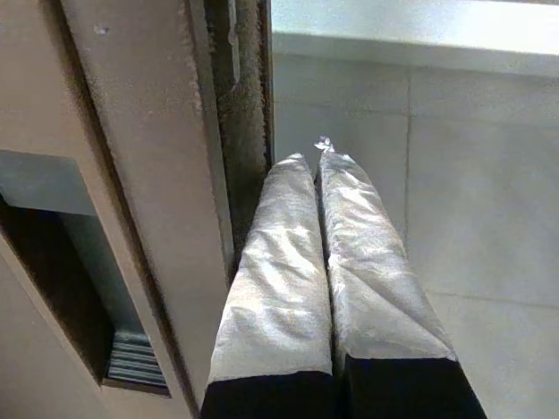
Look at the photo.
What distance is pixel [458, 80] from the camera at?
1.69 metres.
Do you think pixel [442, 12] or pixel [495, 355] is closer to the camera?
Pixel [495, 355].
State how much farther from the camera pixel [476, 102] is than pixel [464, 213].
0.22 metres.
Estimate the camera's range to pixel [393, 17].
1.66 metres.
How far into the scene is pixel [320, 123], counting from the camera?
1.59 metres.
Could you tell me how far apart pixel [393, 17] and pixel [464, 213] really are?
0.62 metres.
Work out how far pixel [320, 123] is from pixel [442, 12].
0.46 metres.
